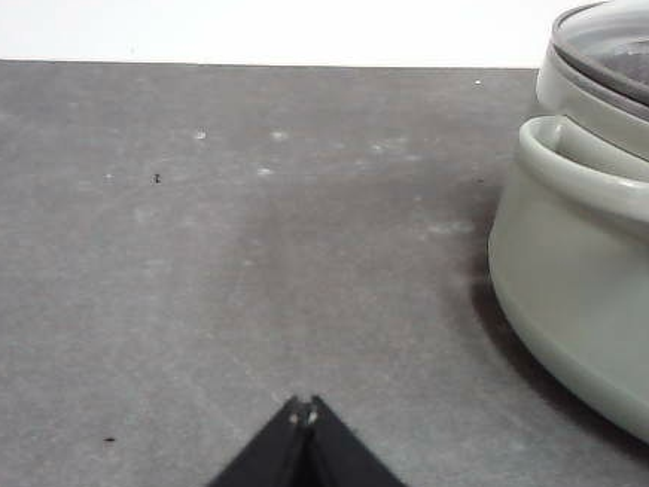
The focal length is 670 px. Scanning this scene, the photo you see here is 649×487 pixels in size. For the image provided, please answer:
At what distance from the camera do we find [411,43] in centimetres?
75.5

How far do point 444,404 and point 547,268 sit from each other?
0.074 metres

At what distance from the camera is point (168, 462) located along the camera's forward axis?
259 mm

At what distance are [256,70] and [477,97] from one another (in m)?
0.226

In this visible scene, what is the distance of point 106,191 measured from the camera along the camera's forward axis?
1.487 ft

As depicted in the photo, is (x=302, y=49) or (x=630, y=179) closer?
(x=630, y=179)

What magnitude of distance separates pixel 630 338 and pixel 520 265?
0.197ft

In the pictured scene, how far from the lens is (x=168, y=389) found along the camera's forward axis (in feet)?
0.965

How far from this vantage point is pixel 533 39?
0.773 meters

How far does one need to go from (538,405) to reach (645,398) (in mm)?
56

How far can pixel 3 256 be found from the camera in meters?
0.375

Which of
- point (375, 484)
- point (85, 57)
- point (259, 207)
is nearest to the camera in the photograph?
point (375, 484)

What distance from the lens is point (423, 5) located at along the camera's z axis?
73.6 centimetres

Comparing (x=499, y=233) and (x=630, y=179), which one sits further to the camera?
(x=499, y=233)

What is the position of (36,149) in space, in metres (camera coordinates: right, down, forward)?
(-0.215, -0.070, 0.505)

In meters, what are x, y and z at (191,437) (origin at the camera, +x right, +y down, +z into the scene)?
(-0.054, 0.079, 0.271)

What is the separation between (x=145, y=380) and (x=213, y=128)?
0.309 meters

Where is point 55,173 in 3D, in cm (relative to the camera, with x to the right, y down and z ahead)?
(-18.7, -4.9, 47.1)

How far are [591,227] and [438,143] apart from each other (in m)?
0.326

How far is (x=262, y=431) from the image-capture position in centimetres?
11.2

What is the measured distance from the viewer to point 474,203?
1.553 feet

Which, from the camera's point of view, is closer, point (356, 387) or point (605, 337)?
point (605, 337)

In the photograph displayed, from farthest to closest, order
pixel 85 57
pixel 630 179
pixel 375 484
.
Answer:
pixel 85 57
pixel 630 179
pixel 375 484
